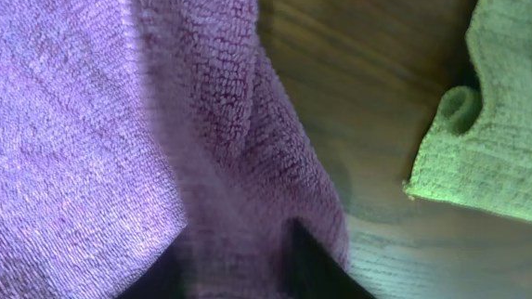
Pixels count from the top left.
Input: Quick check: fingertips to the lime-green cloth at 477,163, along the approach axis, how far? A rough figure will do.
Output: around 6 centimetres
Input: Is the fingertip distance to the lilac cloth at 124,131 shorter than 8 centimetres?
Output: yes
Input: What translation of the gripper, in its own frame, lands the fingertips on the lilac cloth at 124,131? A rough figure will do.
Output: left 4 centimetres, up 3 centimetres and forward 2 centimetres
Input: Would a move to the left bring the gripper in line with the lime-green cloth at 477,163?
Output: no
